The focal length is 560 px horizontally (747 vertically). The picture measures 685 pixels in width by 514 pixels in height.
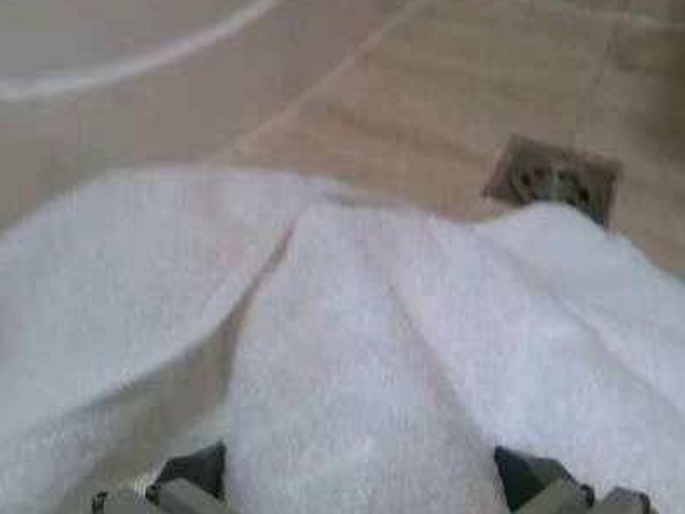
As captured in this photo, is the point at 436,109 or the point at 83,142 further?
the point at 436,109

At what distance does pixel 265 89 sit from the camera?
0.616m

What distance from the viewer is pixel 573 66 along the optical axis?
0.743 metres

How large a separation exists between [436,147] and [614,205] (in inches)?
7.41

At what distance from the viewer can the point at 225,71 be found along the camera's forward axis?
56.2 cm

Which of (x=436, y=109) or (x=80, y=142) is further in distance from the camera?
(x=436, y=109)

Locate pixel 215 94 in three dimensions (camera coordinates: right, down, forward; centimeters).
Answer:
(-12.8, -12.3, 56.1)

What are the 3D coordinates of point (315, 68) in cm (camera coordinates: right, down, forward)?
(-3.4, -17.5, 69.3)

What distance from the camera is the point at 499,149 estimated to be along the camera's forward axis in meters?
0.630

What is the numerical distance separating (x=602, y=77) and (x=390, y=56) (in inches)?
10.78

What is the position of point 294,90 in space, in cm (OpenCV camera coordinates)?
(-5.7, -14.9, 66.7)

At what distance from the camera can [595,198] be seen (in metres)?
0.567

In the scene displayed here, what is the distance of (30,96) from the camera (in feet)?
1.541

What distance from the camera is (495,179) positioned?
23.31 inches

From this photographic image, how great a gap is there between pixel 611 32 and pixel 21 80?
73.7cm

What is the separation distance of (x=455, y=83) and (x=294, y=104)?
0.215 meters

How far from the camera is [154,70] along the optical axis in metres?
0.511

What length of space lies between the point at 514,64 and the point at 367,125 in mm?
227

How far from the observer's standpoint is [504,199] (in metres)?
0.570

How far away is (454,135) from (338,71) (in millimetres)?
176
